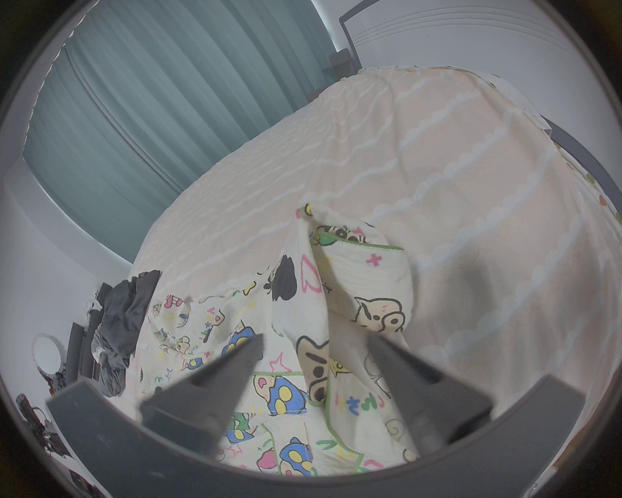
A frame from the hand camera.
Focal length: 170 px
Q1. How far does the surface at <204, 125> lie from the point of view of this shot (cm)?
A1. 97.4 cm.

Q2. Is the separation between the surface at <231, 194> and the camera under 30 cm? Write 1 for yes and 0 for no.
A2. 0

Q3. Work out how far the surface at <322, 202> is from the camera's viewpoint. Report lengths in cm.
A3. 24.0 cm.

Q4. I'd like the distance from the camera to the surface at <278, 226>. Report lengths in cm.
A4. 26.8 cm.

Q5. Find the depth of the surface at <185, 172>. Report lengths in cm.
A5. 119.8 cm.

